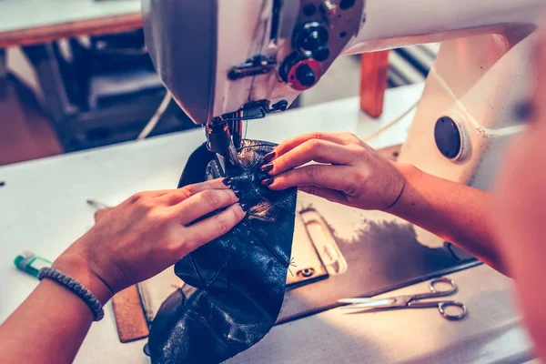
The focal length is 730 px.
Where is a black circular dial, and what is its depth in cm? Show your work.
Position in the image: (310, 38)
Endpoints: (296, 48), (324, 27)
Size in pixels = sqrt((324 - 296)^2 + (48 - 27)^2) = 35 px
Real size ≈ 3.5 cm
Distance from the camera = focal length * real size / size in pixels = 730 * 3.5 / 35 = 73.0 cm
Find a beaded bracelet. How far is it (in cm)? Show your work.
Position in the image: (75, 289)
Endpoints: (43, 267), (104, 312)
Size in pixels = sqrt((104 - 43)^2 + (312 - 267)^2) = 76 px
Real size ≈ 7.4 cm
Distance from the camera = focal length * real size / size in pixels = 730 * 7.4 / 76 = 71.1 cm
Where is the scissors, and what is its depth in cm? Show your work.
Position in the image: (416, 301)
Endpoints: (338, 301), (462, 303)
Size in pixels = sqrt((462 - 338)^2 + (303 - 301)^2) = 124 px
Real size ≈ 14.6 cm
Distance from the camera = focal length * real size / size in pixels = 730 * 14.6 / 124 = 86.0 cm
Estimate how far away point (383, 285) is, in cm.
87.8
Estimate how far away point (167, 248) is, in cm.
72.2
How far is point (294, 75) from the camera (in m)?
0.740
